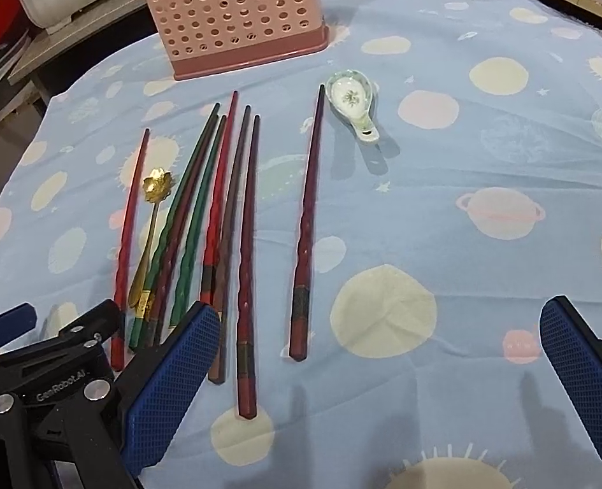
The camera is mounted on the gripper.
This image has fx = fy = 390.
Which sits closer to the camera, the point at (x=264, y=86) or the point at (x=505, y=135), in this frame?
The closer one is the point at (x=505, y=135).
Which is closest to the camera between the point at (x=215, y=216) and the point at (x=529, y=15)?
The point at (x=215, y=216) sits closer.
How far is the point at (x=168, y=328) from where the picture was taken?
Maybe 21.9 cm.
How much distance separates the camera from the point at (x=63, y=340)?
About 15.1 cm from the camera.
What's the length of the vector from the point at (x=505, y=135) to the point at (x=168, y=328)?
It's about 25.4 cm.
